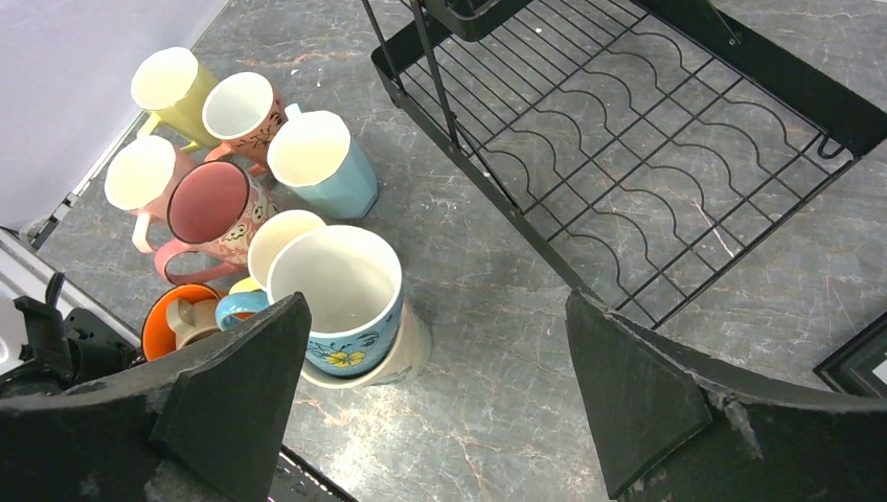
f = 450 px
Prompt: For a person facing the camera, which one is on their right, the orange cup at (158, 335) or the blue cup at (318, 162)?
Response: the orange cup

Prompt: If the arm is centered on the blue cup at (318, 162) and needs to be centered on the orange cup at (158, 335), does it move left or right in the camera view?
Response: left

